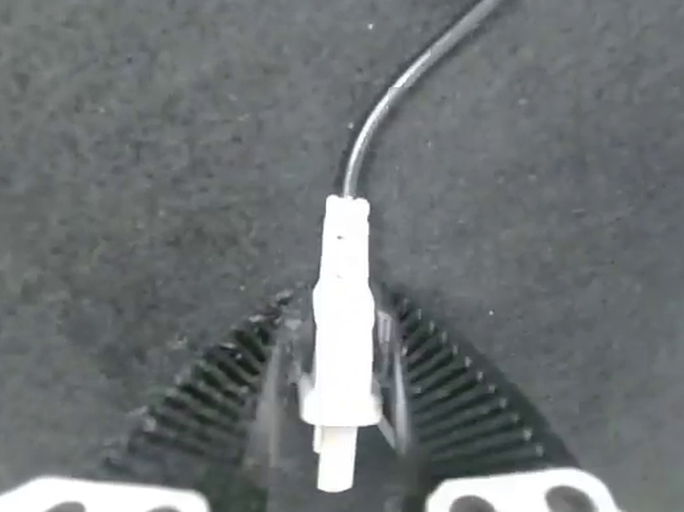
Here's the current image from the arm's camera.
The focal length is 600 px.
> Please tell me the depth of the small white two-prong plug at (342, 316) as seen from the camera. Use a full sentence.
The distance from the camera to the small white two-prong plug at (342, 316) is 11.2cm.
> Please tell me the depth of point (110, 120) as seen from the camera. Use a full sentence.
The distance from the camera to point (110, 120) is 10.3cm.
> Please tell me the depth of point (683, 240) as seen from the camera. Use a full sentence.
The distance from the camera to point (683, 240) is 12.5cm.
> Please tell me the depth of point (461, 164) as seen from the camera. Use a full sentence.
The distance from the camera to point (461, 164) is 11.3cm.
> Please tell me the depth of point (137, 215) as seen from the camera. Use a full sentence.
The distance from the camera to point (137, 215) is 11.1cm.
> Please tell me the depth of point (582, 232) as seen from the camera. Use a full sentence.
The distance from the camera to point (582, 232) is 12.2cm.
